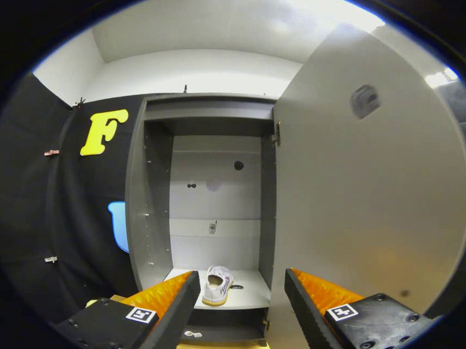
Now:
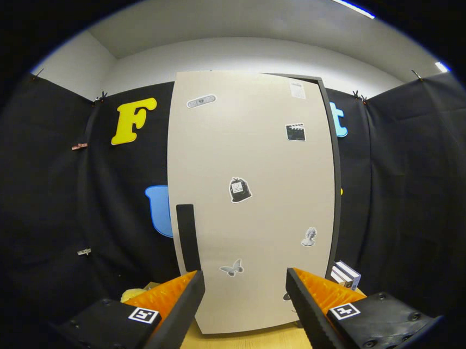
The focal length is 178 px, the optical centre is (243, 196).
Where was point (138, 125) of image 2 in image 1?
[107, 138]
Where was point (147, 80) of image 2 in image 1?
[125, 89]
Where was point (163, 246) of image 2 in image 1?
[122, 261]
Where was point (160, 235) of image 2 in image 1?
[120, 249]
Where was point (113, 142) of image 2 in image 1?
[82, 152]
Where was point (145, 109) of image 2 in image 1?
[117, 121]
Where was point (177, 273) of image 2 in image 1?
[135, 286]
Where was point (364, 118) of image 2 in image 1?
hidden
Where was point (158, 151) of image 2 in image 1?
[123, 165]
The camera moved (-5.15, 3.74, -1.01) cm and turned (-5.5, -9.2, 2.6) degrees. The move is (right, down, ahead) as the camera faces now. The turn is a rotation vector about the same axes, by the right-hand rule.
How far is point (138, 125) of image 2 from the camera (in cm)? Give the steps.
Match in image 1: (107, 138)
Lens distortion: too large to triangulate
Depth ≈ 78.0 cm
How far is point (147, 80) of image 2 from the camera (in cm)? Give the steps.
Match in image 1: (125, 89)
Lens distortion: too large to triangulate
Depth ≈ 81.2 cm
